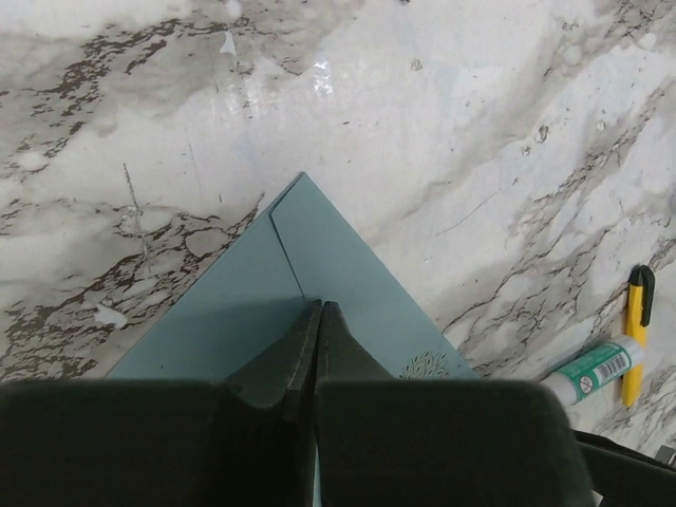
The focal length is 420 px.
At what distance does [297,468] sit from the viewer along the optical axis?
0.065 meters

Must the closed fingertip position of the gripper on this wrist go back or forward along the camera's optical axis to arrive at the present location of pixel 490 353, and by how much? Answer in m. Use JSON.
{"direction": "forward", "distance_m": 0.061}

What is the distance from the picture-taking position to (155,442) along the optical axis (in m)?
0.031

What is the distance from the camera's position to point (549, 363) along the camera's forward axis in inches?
9.34

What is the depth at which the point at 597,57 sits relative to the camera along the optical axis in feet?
0.614

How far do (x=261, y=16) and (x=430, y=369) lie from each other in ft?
0.508

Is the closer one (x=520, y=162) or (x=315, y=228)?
(x=315, y=228)

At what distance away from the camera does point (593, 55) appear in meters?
0.186

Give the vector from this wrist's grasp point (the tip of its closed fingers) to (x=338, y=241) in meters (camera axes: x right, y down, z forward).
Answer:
(0.006, -0.025, 0.001)

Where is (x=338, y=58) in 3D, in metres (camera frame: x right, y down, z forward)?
(-0.001, -0.064, 0.133)

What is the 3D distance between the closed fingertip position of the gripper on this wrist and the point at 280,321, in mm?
16

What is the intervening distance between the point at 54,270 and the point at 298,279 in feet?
0.237

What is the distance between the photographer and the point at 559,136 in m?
0.190

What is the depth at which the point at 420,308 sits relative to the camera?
17.9cm

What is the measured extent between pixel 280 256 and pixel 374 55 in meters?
0.074

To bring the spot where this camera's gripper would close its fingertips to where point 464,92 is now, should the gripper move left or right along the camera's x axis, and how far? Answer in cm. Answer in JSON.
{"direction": "right", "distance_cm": 5.4}

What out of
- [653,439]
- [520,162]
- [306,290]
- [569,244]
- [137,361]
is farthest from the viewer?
[653,439]

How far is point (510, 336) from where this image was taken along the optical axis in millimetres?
213

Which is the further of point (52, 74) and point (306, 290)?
point (306, 290)

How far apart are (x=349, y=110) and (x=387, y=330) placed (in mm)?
88

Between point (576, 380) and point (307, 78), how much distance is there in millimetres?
210

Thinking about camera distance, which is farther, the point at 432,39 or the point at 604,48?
the point at 604,48

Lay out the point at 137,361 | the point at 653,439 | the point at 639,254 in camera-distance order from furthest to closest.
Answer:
the point at 653,439 > the point at 639,254 > the point at 137,361

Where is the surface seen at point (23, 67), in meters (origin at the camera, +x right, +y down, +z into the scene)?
(-0.076, -0.046, 0.098)

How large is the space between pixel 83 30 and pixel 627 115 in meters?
0.236

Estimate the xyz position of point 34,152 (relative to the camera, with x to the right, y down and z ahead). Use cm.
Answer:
(-7.8, -2.7, 10.3)

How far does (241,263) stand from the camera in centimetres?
13.6
